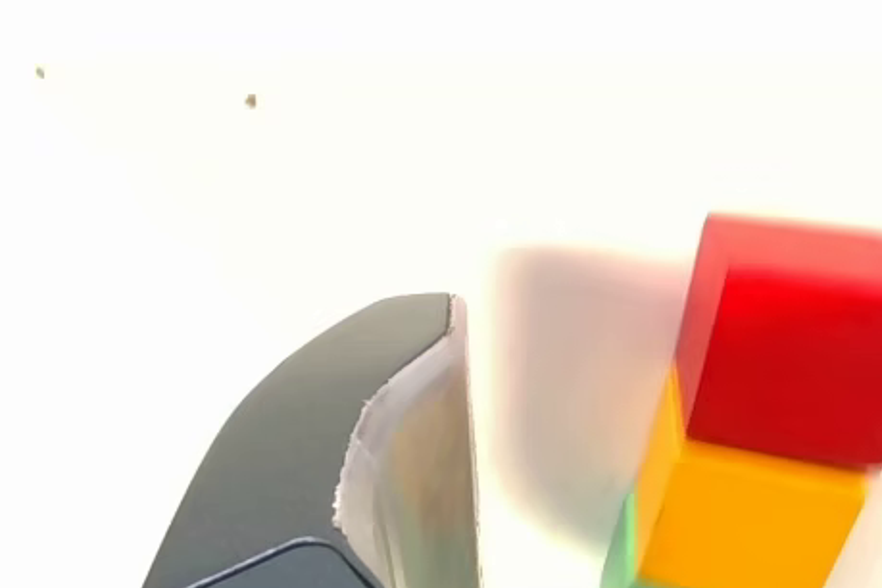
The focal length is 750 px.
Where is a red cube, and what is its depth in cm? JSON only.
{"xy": [813, 323], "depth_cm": 14.4}
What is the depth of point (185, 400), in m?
0.230
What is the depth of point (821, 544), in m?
0.162
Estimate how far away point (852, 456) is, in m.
0.155
